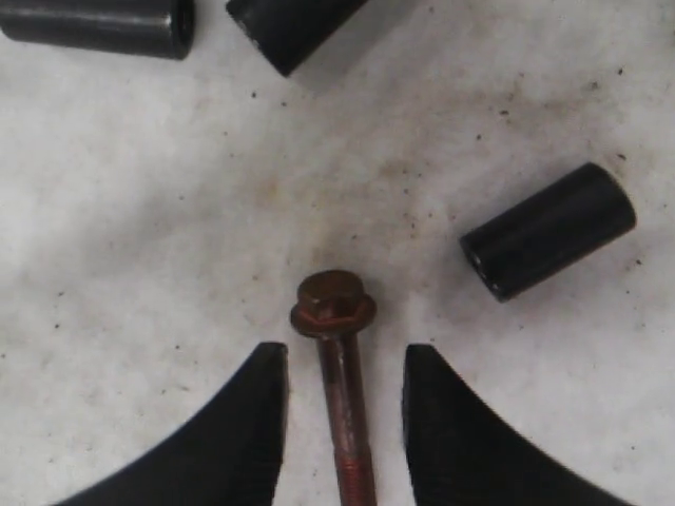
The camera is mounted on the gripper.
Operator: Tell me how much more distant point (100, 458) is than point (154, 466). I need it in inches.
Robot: 3.3 inches
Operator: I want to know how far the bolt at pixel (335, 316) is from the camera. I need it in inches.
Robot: 4.7 inches
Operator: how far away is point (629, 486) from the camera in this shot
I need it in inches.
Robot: 6.2 inches
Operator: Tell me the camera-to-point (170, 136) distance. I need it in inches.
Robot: 5.0 inches
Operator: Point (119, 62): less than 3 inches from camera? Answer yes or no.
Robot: no
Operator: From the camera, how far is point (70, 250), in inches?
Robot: 5.3 inches
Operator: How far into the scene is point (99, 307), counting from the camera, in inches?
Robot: 5.4 inches
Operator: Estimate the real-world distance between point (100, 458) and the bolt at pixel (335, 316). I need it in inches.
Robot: 3.5 inches
